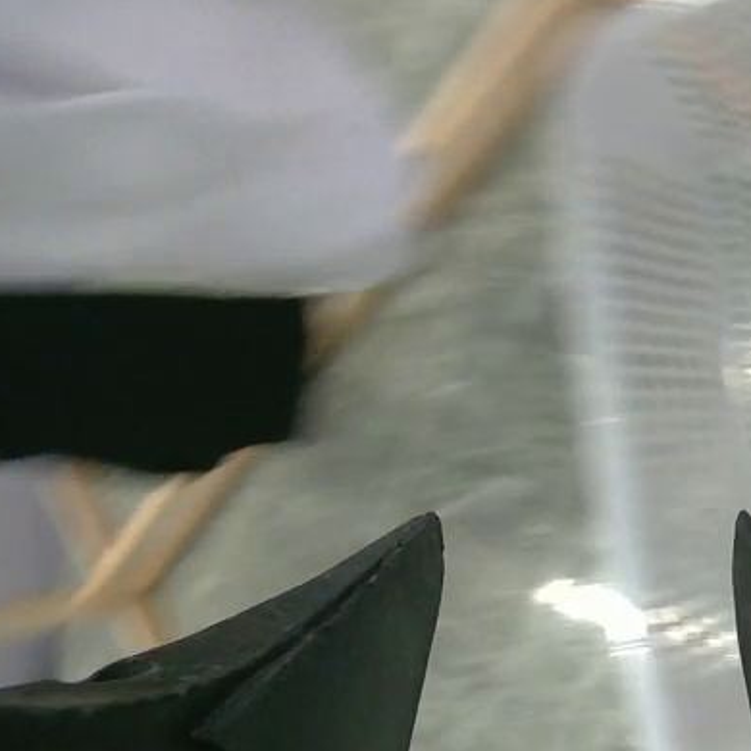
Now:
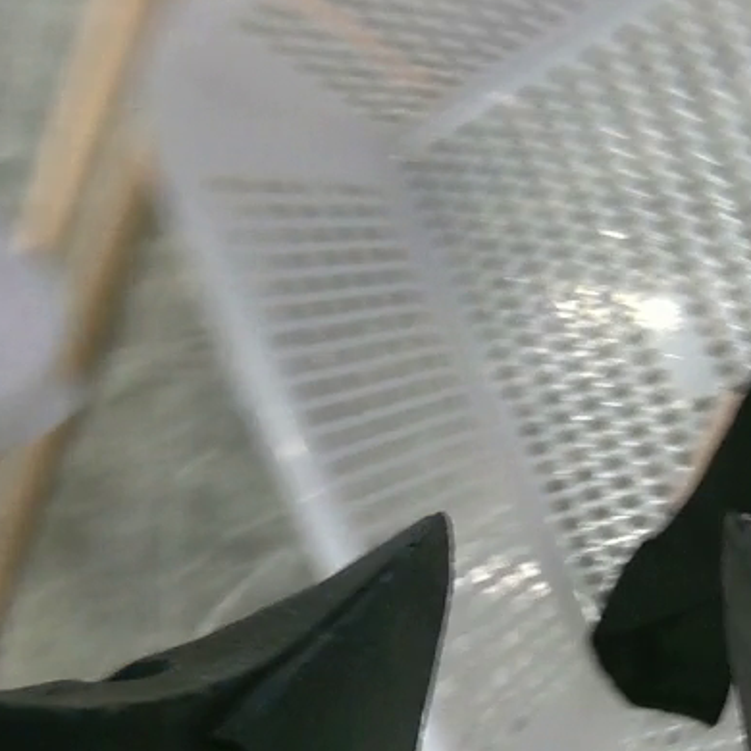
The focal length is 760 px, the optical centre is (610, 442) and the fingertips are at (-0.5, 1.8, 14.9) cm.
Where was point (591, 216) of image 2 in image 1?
out of view
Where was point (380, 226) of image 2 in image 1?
[687, 221]
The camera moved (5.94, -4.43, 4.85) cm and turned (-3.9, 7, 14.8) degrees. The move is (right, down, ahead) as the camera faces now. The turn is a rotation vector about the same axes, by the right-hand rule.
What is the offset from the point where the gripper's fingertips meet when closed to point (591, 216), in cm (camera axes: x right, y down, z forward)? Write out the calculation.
In image 1: out of view, so can't triangulate
Depth ≈ 33.1 cm
Right of the camera = (x − centre x) × depth ÷ focal length = (591 − 610) × 33.1 ÷ 760 = -0.8 cm
Down from the camera = (y − centre y) × depth ÷ focal length = (216 − 442) × 33.1 ÷ 760 = -9.8 cm
From the fingertips = (right, down, depth) − fingertips = (-0.8, -9.8, 33.1) − (-0.5, 1.8, 14.9) = (-0.3, -11.6, 18.2) cm
Would closing now pinch that exact spot? no
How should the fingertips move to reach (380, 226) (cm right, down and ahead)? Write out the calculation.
In image 1: (687, 221)
Lens distortion: small
Corrected for the turn = (687, 221) rotated by (3.9, -7, -14.8) degrees = (529, 164)
Shift in x = 529 − 380 = 149 px
Pixels from centre = 529 − 610 = -81 px
Depth = (focal length × move right − pixels from centre × move ahead) ÷ shift = (760 × 5.94 − (-81) × 4.85) ÷ 149 = (4514.4 − (-392.85)) ÷ 149 = 4907.25 ÷ 149 = 32.9 cm
Right of the camera = (x − centre x) × depth ÷ focal length = (380 − 610) × 32.9 ÷ 760 = -10.0 cm
Down from the camera = (y − centre y) × depth ÷ focal length = (226 − 442) × 32.9 ÷ 760 = -9.4 cm
From the fingertips = (right, down, depth) − fingertips = (-10.0, -9.4, 32.9) − (-0.5, 1.8, 14.9) = (-9.5, -11.2, 18.0) cm
Would closing now pinch that exact spot? no
